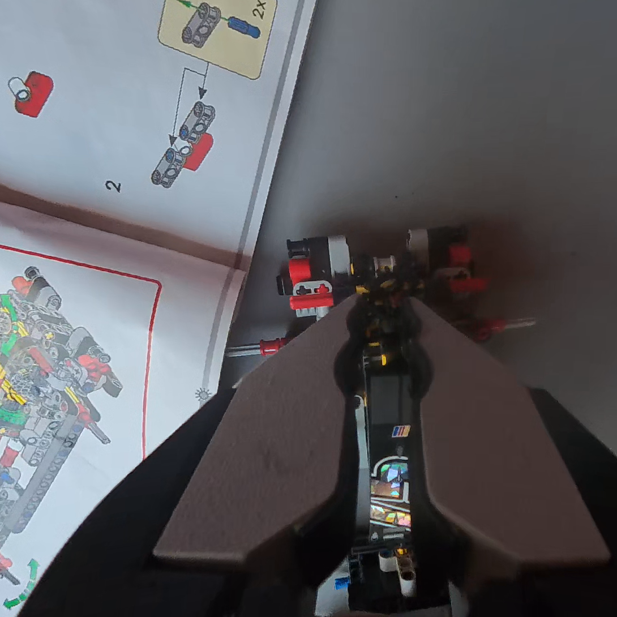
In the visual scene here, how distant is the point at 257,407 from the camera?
92 mm

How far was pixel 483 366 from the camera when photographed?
0.315 ft

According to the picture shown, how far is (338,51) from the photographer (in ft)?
0.61

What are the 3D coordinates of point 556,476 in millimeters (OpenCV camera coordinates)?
(41, 28, 68)

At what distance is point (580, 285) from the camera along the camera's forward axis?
0.658ft

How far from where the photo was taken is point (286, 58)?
187 millimetres

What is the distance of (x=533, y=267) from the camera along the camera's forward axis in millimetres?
200

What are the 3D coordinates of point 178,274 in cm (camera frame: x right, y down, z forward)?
(-4.7, -1.2, 18.5)

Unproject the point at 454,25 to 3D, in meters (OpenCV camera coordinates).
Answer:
(0.059, -0.111, 0.182)

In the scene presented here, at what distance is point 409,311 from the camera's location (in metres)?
0.12

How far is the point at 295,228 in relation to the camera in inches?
7.92

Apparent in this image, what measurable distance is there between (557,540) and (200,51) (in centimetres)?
19.6

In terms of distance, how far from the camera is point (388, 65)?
0.19 meters
